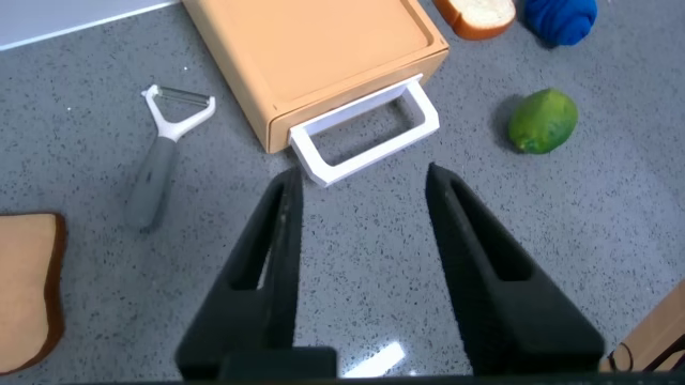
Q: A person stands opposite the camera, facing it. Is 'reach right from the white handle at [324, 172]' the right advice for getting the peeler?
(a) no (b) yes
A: b
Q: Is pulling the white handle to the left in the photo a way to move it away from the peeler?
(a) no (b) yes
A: a
